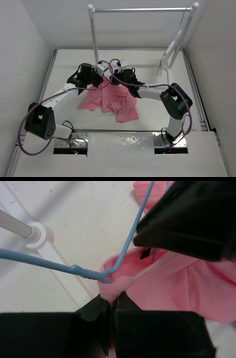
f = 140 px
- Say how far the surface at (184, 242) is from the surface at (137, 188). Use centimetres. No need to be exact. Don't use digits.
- twenty-one centimetres
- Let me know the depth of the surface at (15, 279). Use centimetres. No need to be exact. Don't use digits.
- thirty centimetres
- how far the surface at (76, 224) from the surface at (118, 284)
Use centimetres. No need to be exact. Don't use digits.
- twenty-four centimetres
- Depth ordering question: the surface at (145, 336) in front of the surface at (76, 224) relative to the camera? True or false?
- true
